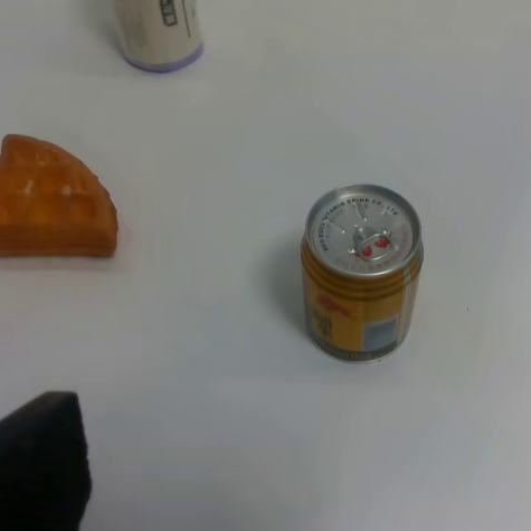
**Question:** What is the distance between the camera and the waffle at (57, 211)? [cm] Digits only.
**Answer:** 41.0

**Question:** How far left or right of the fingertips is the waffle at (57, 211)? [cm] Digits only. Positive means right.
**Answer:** -17.3

